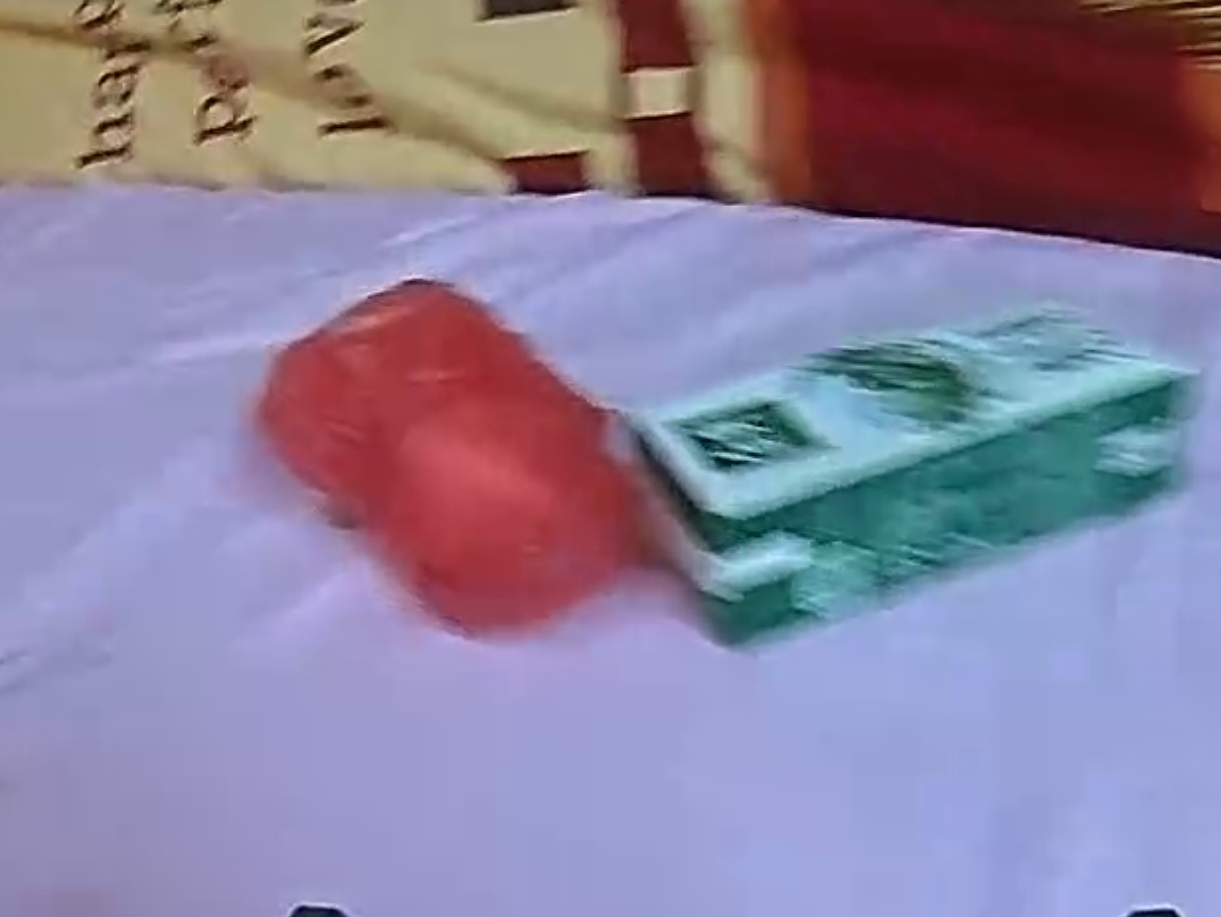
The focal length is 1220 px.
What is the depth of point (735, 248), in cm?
43.9
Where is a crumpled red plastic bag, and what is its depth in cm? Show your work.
Position in the image: (471, 463)
Edge pixels: (370, 543), (544, 365)
Size in the image = sqrt((544 - 370)^2 + (543 - 365)^2) = 249 px
True size: about 6.0 cm
Depth = focal length * true size / size in the image = 1220 * 6.0 / 249 = 29.4 cm
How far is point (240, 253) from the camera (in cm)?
47.6
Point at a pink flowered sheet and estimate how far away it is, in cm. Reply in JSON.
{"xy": [915, 829], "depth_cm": 22.9}
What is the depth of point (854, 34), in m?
0.46
